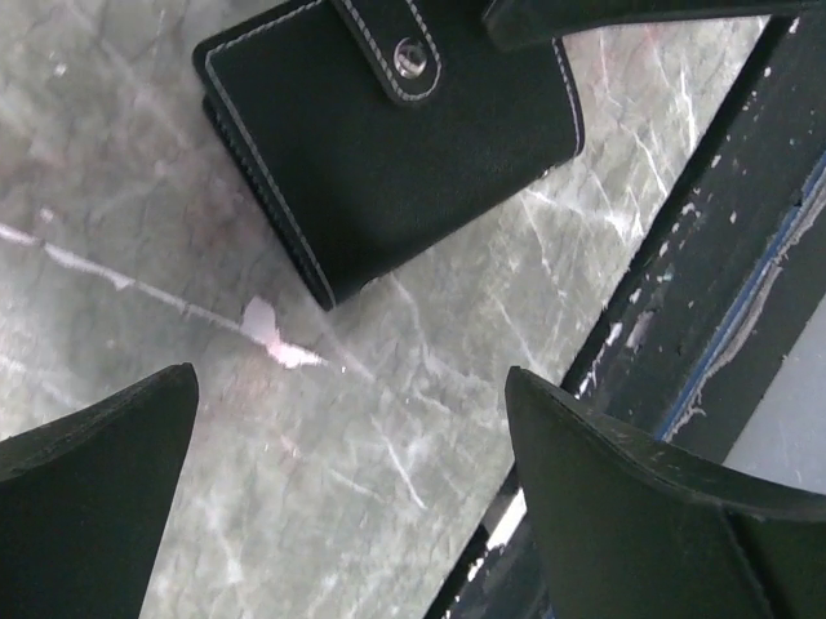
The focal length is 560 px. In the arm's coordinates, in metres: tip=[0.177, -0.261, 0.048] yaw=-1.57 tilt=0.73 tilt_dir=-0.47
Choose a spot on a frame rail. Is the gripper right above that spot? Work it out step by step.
Frame rail: pixel (729, 258)
Where the gripper would land: (309, 337)
Gap right in the picture ≈ 0.196 m
Gap up in the picture ≈ 0.017 m
Picture right, in the arm's axes = (cos(yaw), sin(yaw)) = (cos(-1.57), sin(-1.57)) = (0.001, -1.000)
Picture up, in the arm's axes = (-sin(yaw), cos(yaw)) = (1.000, 0.001)
Move = gap right * picture right + gap up * picture up = 0.196 * (0.001, -1.000) + 0.017 * (1.000, 0.001) = (0.017, -0.196) m
Goal = tip + move = (0.177, -0.261) + (0.017, -0.196) = (0.194, -0.457) m
Distance to move = sqrt(0.017^2 + (-0.196)^2) = 0.197 m
Lined up (within 0.02 m)? 0.197 >= 0.02, so no
